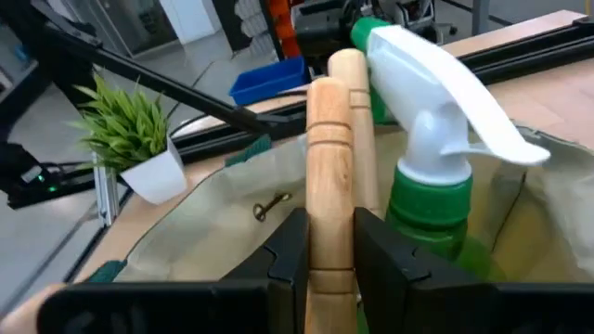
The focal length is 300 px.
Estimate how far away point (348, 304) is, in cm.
9.6
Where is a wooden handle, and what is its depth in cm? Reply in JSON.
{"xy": [329, 186], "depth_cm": 10.3}
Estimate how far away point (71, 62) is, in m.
0.388
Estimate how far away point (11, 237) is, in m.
2.339
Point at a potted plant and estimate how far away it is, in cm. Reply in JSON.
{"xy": [124, 121], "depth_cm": 34.9}
